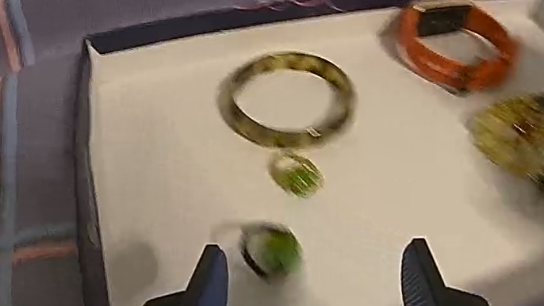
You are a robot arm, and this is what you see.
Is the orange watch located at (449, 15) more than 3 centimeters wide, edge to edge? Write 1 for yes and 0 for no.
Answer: 1
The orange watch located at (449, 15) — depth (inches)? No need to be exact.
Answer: 11
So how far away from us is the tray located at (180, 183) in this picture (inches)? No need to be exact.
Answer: 8
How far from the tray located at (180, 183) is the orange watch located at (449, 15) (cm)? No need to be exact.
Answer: 18
